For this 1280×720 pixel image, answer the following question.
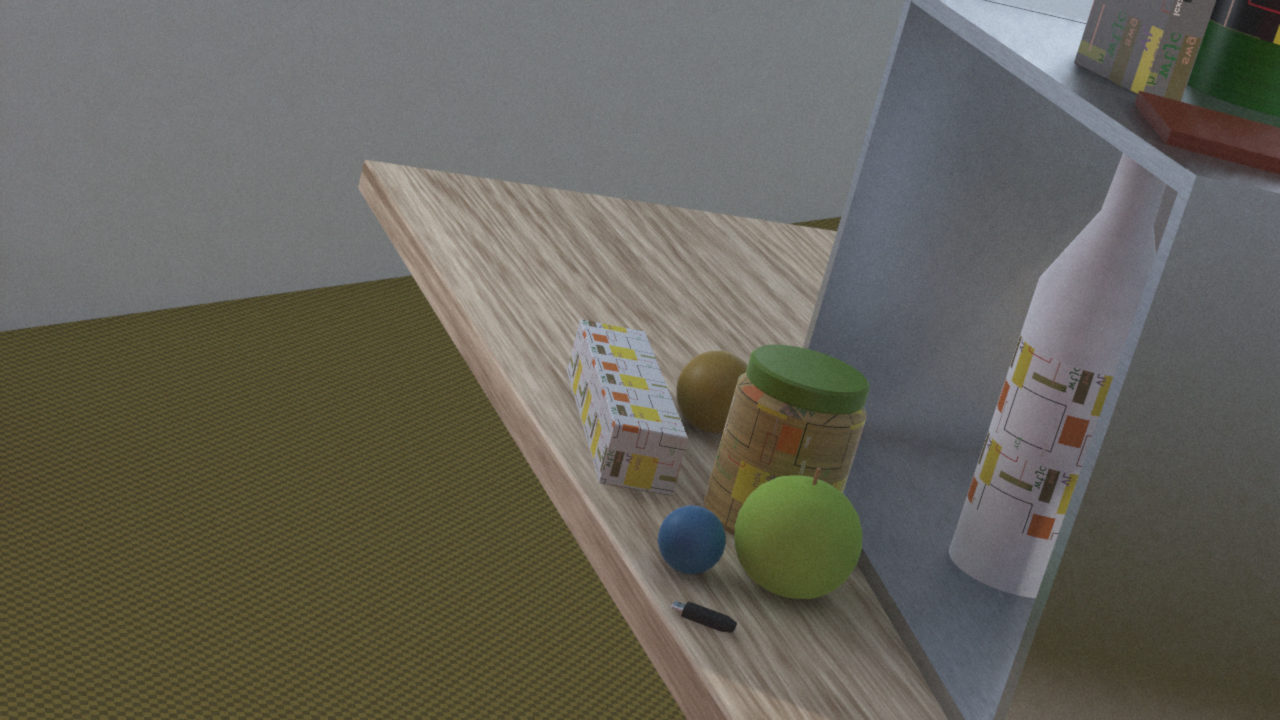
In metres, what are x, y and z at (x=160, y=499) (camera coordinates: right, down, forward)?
(-0.756, 0.220, 3.236)

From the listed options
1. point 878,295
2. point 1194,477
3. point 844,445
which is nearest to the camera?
point 1194,477

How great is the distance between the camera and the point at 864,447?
1443 mm

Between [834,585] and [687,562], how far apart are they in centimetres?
8.6

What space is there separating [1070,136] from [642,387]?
344 mm

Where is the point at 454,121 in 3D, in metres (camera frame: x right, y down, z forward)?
(-0.405, -0.521, 4.485)

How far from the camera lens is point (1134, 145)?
1.01 meters

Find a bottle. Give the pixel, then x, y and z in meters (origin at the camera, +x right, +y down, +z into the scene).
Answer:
(1057, 389), at (0.249, 0.018, 1.222)

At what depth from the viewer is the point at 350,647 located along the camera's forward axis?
2947mm

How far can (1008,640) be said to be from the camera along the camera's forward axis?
1.20 metres

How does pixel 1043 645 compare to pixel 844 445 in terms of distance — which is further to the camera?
pixel 844 445

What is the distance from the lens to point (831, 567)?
3.848ft

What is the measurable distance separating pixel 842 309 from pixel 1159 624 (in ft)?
1.45

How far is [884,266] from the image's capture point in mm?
1419

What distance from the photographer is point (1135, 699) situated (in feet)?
3.45

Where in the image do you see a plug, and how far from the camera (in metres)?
[705,616], 1.138 metres

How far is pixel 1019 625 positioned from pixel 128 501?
2230mm

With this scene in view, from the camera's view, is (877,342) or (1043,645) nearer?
(1043,645)

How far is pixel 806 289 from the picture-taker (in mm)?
1822
